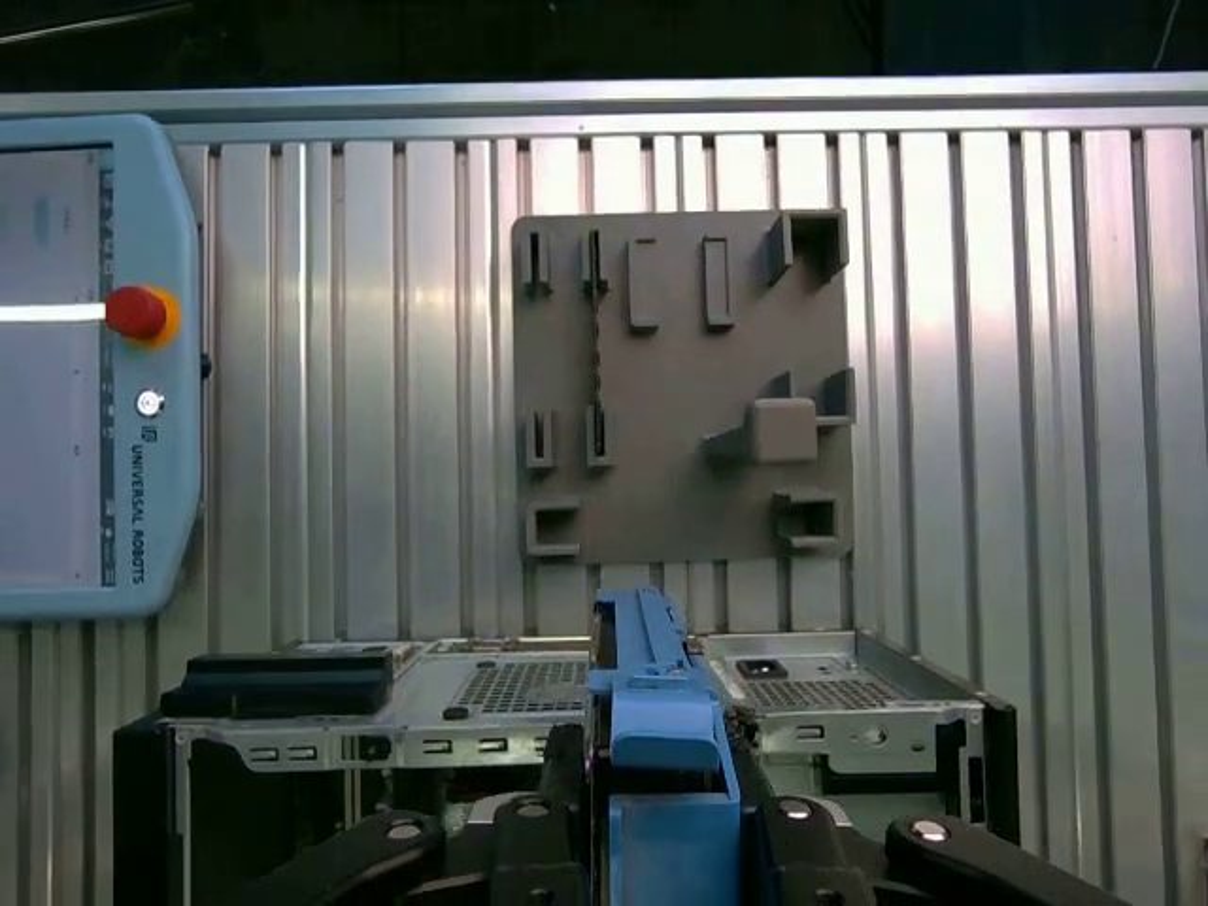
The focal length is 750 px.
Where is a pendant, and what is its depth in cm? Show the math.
Position in the image: (93, 531)
Edges: (100, 116), (100, 618)
Apparent size = 618 - 116 = 502 px
Real size ≈ 29.1 cm
Distance from the camera = focal length * real size / apparent size = 750 * 29.1 / 502 = 43.5 cm
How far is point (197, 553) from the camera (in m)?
0.460
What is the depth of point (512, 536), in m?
0.462
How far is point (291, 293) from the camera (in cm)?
46.8
